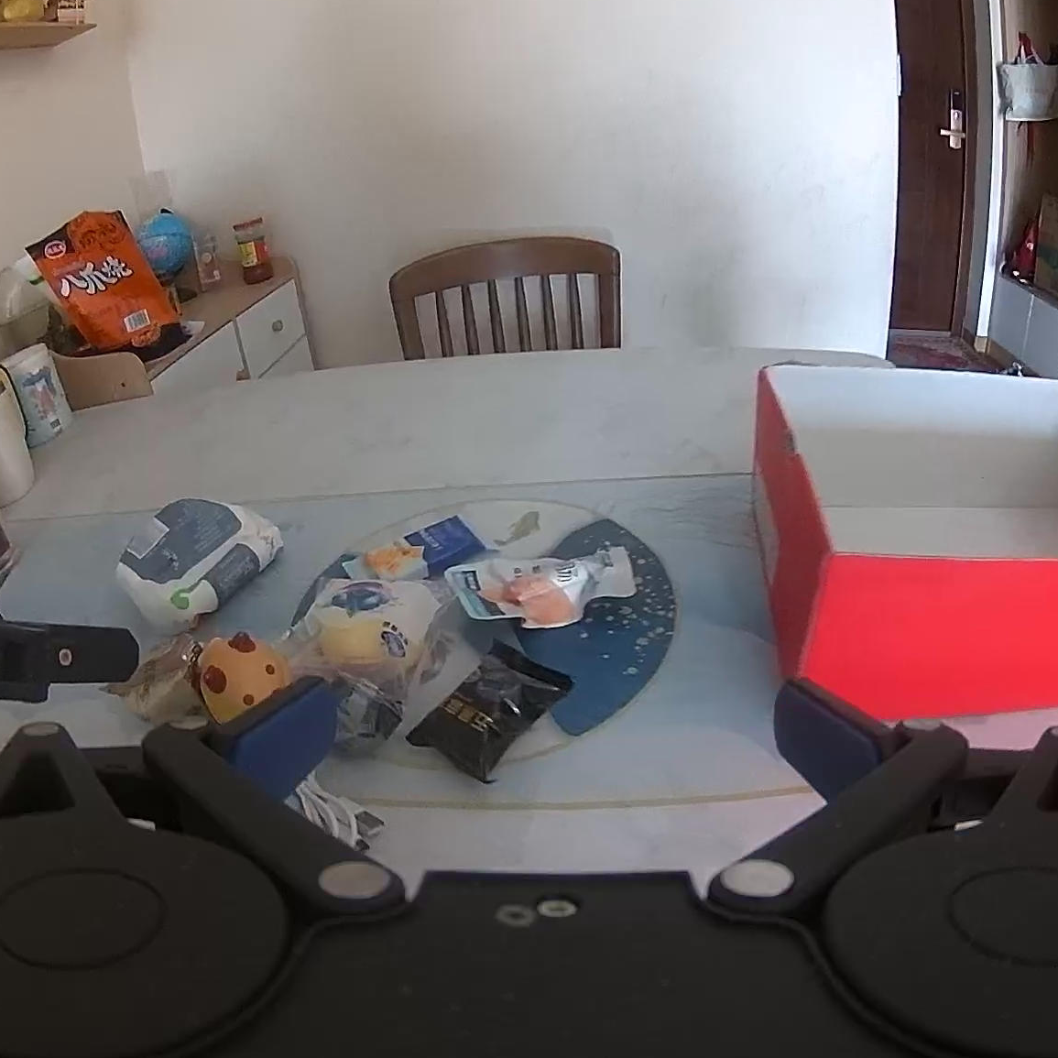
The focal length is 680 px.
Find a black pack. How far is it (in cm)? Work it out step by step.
Pixel: (487, 709)
Edges: (446, 759), (533, 661)
Apparent span = √((533 - 446)² + (759 - 661)²) = 131 px
True span ≈ 6.6 cm
Distance = focal length × true span / apparent span = 680 × 6.6 / 131 = 34.3 cm
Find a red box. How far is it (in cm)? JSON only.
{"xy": [1031, 631], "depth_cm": 26.7}
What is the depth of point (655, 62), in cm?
109.1
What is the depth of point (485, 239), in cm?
131.7
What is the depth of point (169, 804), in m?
0.071
